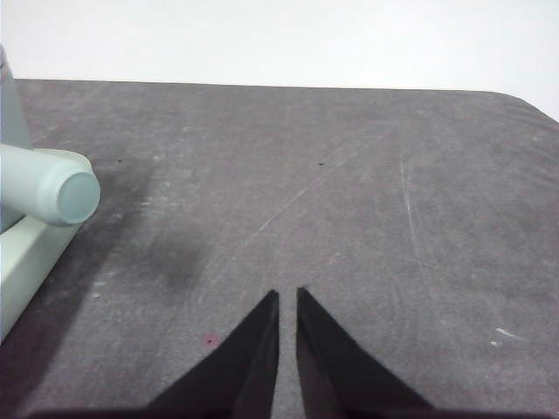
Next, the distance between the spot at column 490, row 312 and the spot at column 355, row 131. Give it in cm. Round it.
About 32 centimetres
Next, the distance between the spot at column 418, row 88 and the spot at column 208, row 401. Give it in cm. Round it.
About 73 centimetres
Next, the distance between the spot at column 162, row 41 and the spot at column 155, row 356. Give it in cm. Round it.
About 57 centimetres
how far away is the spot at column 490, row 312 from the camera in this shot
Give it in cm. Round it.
About 28 centimetres
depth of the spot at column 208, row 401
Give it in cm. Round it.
About 7 centimetres
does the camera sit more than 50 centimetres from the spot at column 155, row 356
No
